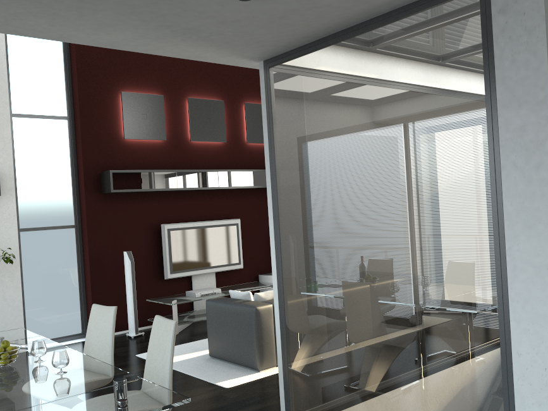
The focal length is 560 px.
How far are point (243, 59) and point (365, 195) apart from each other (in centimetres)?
139

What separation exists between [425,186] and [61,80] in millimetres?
6122

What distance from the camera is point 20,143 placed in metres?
7.28

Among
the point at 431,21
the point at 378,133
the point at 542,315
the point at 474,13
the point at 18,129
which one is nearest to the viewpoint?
the point at 542,315

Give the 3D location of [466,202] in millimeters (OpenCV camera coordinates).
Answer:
(998, -14, 2933)

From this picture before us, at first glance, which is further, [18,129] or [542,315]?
[18,129]

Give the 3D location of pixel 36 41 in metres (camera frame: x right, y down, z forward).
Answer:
(-3.19, -2.20, 7.48)

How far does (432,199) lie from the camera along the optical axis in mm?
3089

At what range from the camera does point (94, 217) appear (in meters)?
7.66

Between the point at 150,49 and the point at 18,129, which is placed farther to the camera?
the point at 18,129

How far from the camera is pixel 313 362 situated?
3857mm

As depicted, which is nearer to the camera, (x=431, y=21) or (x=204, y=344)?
(x=431, y=21)

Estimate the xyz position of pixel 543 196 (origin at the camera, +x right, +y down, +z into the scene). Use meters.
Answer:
(1.25, -0.04, 2.63)

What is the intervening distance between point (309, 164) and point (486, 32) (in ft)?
4.61

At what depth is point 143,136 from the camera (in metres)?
8.14

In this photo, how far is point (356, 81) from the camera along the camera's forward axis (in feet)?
11.4

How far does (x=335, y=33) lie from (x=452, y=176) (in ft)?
4.04

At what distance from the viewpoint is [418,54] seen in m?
3.12

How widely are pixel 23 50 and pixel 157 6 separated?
17.4 ft

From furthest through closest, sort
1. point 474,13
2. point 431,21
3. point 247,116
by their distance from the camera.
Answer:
point 247,116
point 431,21
point 474,13

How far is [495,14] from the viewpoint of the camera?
9.08 ft

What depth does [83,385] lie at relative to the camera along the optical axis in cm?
296

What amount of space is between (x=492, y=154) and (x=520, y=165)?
0.15 meters
